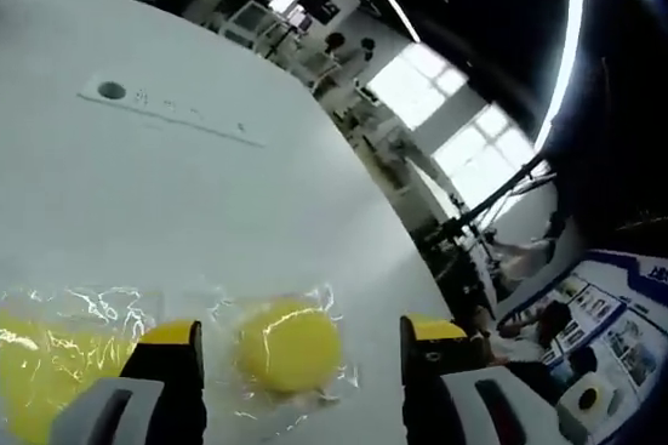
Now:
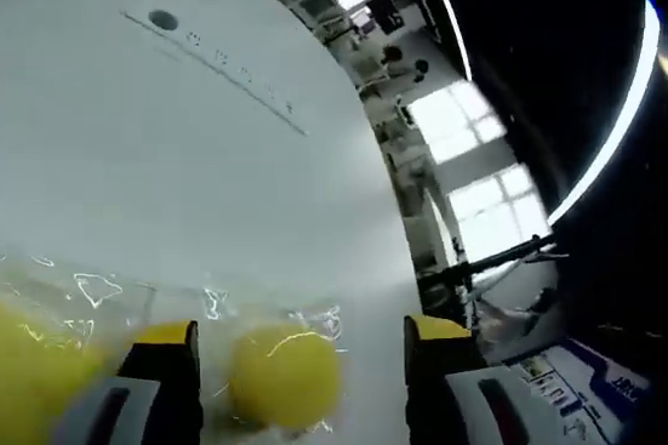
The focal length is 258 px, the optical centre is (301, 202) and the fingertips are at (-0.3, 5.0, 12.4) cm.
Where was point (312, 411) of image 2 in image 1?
[316, 379]
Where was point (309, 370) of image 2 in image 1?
[309, 343]
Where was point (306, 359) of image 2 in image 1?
[304, 334]
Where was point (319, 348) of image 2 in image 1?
[316, 322]
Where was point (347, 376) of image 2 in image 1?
[345, 340]
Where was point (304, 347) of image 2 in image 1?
[301, 323]
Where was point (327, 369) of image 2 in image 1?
[326, 340]
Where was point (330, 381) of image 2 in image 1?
[330, 350]
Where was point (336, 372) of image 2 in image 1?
[335, 341]
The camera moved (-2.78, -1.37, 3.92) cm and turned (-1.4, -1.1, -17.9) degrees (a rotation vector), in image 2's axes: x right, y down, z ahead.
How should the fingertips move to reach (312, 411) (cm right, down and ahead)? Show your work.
Same point in image 1: (316, 379)
Lens distortion: too large to triangulate
Estimated depth ≈ 13.0 cm
Right of the camera ≈ 0.7 cm
Down from the camera ≈ 14.0 cm
From the fingertips = (right, down, depth) − fingertips = (0.7, 14.0, 13.0) − (-0.3, 5.0, 12.4) = (1.0, 9.0, 0.6) cm
Is that point where the fingertips would close? no
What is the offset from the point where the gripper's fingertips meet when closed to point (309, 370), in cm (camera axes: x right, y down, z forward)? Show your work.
Same point in image 1: (309, 343)
Lens distortion: too large to triangulate
Estimated depth ≈ 14.3 cm
Right of the camera ≈ 0.5 cm
Down from the camera ≈ 11.0 cm
From the fingertips = (right, down, depth) − fingertips = (0.5, 11.0, 14.3) − (-0.3, 5.0, 12.4) = (0.8, 6.0, 1.9) cm
Is that point where the fingertips would close? no
